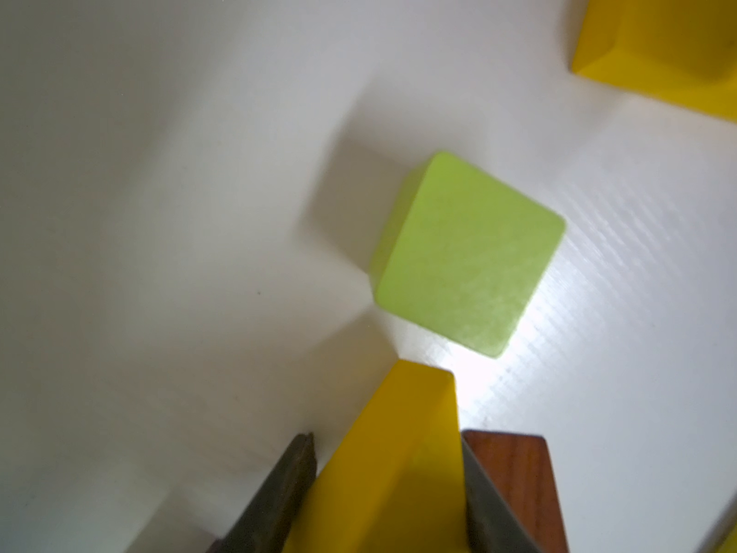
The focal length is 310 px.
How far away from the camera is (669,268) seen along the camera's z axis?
90mm

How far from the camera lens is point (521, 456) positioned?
0.311 feet

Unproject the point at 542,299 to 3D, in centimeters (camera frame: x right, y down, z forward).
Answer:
(5.2, 0.6, 9.0)

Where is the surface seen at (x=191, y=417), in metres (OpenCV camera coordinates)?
(-0.052, 0.039, 0.092)

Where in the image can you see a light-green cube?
(464, 258)

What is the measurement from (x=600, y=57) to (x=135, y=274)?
0.122m

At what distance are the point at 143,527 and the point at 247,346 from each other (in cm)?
6.7

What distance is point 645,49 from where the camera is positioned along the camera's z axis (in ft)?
0.202

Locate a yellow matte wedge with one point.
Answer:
[397,483]

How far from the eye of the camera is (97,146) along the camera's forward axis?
77 millimetres

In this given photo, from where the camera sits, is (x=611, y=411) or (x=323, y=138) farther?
(x=611, y=411)

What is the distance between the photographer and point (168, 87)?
7.5cm

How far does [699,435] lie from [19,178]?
21.5cm

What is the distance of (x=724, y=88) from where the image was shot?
6.4 cm

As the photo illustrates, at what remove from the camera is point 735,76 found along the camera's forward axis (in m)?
0.063

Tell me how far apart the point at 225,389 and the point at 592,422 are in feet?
0.383

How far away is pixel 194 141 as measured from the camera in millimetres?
77
